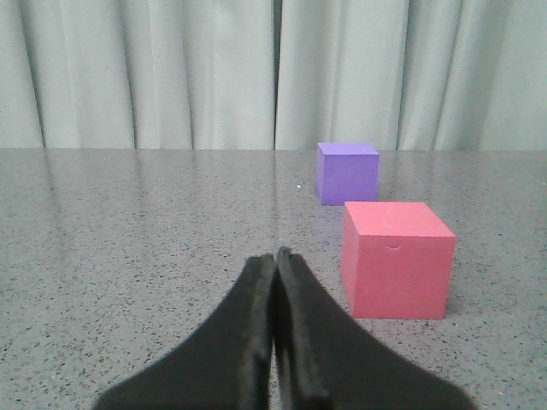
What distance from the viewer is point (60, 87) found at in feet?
2.267

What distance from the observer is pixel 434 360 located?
0.239 metres

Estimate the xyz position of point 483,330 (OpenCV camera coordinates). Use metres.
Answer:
(0.131, 0.091, 0.264)

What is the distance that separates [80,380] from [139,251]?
14.8cm

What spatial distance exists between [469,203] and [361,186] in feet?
0.416

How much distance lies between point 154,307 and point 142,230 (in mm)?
135

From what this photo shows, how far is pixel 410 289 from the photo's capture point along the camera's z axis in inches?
10.56

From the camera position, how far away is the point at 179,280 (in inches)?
12.52

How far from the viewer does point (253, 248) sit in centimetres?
36.8

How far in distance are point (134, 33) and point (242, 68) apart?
0.179m

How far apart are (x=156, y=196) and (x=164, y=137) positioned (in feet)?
0.797

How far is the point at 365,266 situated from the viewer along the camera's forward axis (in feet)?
0.867

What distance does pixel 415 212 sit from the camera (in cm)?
29.3

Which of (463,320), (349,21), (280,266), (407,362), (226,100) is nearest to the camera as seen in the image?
(407,362)

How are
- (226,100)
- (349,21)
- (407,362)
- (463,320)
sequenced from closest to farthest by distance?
(407,362), (463,320), (349,21), (226,100)

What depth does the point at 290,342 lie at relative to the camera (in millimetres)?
85

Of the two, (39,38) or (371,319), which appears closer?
(371,319)

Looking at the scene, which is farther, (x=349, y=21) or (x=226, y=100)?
(x=226, y=100)

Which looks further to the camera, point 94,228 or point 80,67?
point 80,67

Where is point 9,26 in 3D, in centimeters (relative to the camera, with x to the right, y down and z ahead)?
(-40.5, -24.5, 64.7)

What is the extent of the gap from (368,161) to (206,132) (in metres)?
0.353

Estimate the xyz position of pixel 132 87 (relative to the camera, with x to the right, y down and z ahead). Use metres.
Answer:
(-0.237, -0.164, 0.703)

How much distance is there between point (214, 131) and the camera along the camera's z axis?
722mm
